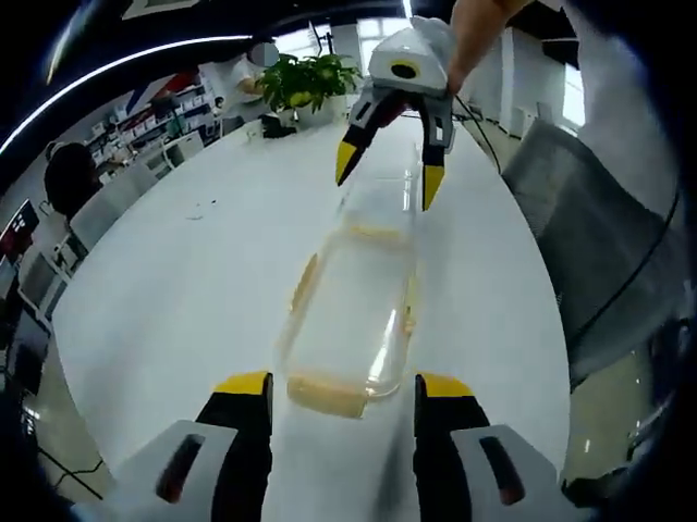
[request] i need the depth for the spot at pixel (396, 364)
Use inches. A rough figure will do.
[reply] ~7 in.
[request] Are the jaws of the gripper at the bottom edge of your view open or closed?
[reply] Open
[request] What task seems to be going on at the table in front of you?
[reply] Grippers are being used to handle a clear container on the table.
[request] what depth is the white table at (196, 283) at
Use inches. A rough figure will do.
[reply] ~10 in.
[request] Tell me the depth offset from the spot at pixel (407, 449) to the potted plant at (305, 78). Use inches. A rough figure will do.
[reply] ~18 in.
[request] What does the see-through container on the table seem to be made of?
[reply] It seems to be made of clear plastic or glass.
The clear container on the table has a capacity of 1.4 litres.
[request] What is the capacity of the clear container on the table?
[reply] 1.4 litres
